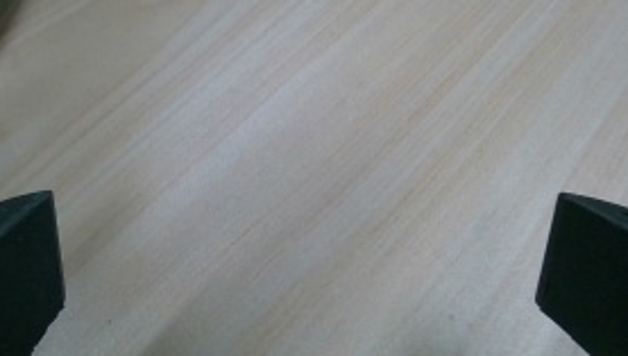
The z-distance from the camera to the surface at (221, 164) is one hundred thirty-nine millimetres.
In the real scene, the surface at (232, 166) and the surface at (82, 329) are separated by fifty-eight millimetres, point to point.
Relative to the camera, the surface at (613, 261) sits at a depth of seventy-eight millimetres.
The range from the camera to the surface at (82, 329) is one hundred twelve millimetres.
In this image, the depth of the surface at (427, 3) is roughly one hundred eighty-two millimetres.
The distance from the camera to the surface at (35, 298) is seventy-one millimetres.
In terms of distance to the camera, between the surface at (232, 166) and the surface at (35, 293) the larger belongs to the surface at (232, 166).
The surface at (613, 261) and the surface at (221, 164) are ninety-five millimetres apart.
